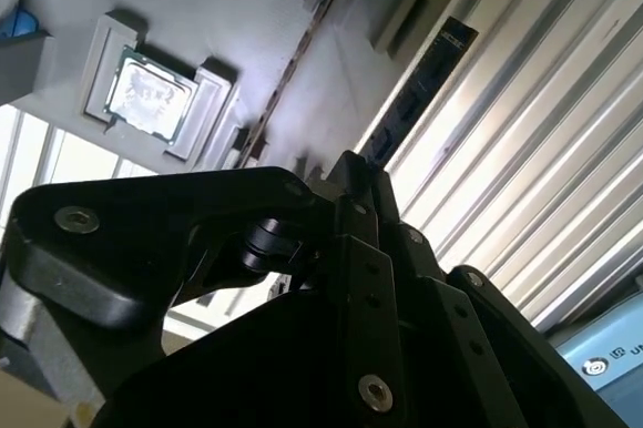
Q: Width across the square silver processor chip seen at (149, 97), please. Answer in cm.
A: 3.7 centimetres
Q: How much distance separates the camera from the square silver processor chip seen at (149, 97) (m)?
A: 0.215 metres
